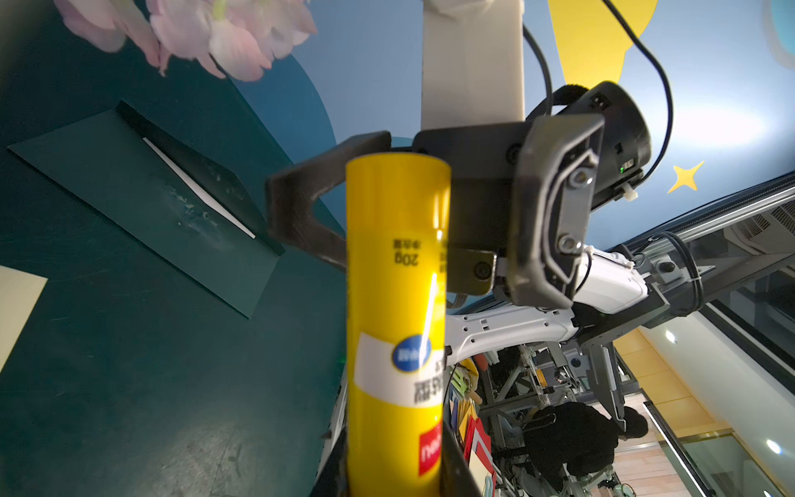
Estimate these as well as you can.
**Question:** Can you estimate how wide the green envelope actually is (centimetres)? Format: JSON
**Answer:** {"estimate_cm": 10.9}

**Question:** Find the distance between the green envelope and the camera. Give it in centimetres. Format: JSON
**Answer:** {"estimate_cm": 25.3}

